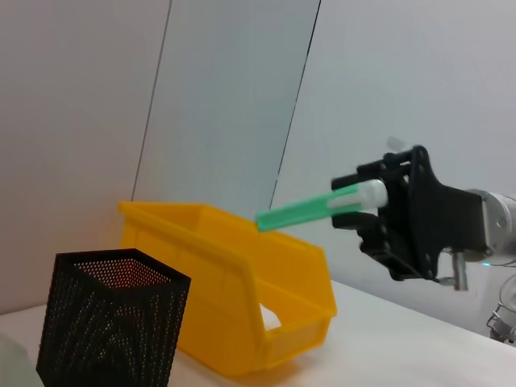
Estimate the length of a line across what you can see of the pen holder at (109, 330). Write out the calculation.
True span ≈ 9.8 cm
Edges: (46, 310), (179, 332)
Span in the image = √((179 − 46)² + (332 − 310)²) = 135 px
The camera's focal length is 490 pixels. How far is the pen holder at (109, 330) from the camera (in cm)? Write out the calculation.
Depth = focal length × true span ÷ span in the image = 490 × 9.8 ÷ 135 = 35.6 cm
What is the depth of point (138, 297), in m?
0.335
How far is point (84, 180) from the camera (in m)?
0.528
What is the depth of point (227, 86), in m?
0.719
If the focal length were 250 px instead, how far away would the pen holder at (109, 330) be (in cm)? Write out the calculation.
Depth = focal length × true span ÷ span in the image = 250 × 9.8 ÷ 135 = 18.1 cm
